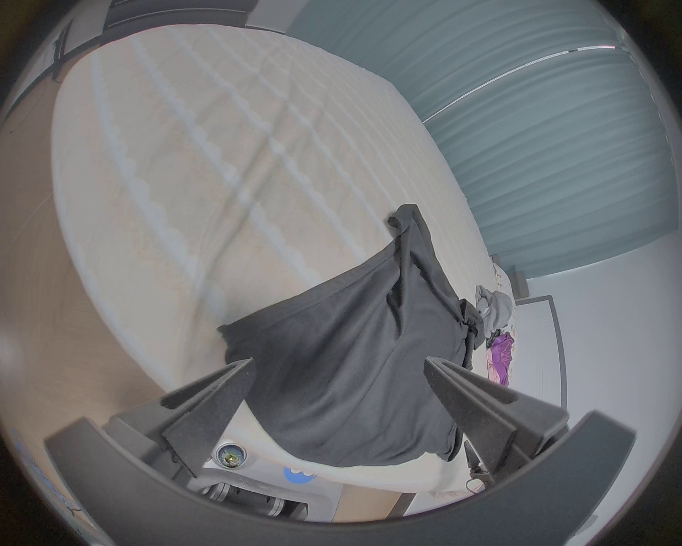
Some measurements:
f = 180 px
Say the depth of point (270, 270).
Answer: Approximately 0.15 m.
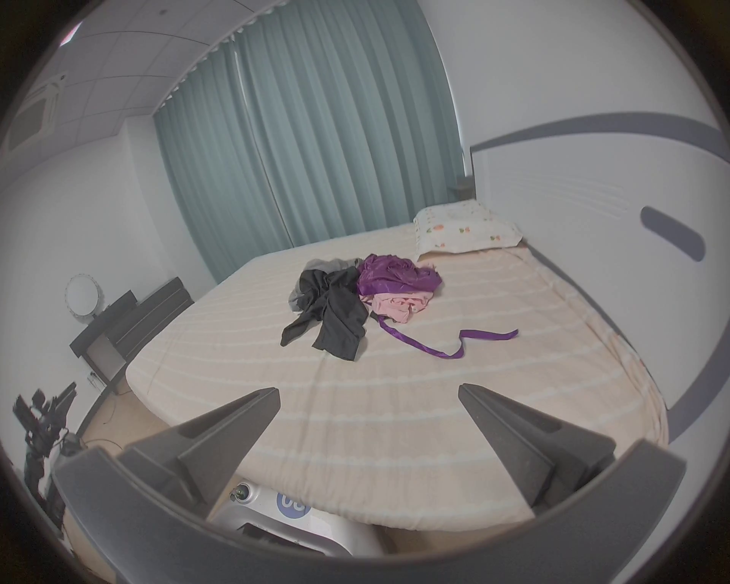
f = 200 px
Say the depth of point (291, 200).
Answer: Approximately 1.69 m.
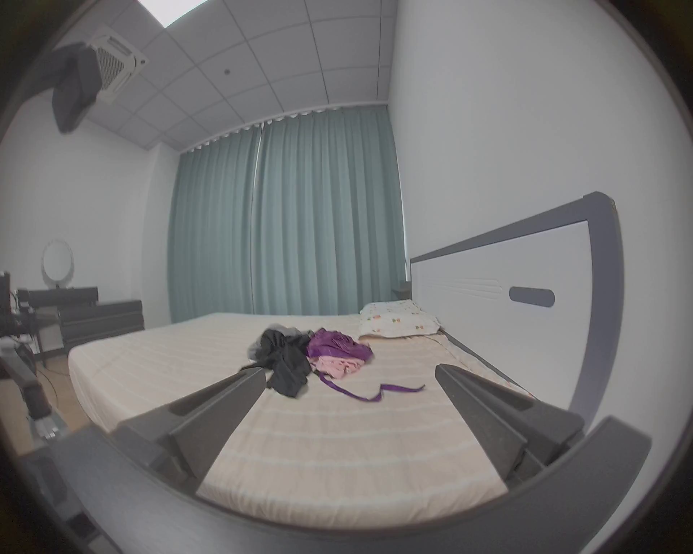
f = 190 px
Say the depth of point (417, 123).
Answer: Approximately 1.03 m.
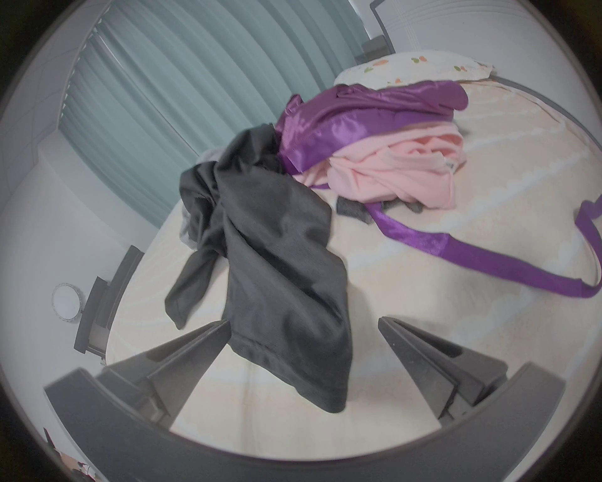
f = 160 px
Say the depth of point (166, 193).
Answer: Approximately 1.58 m.
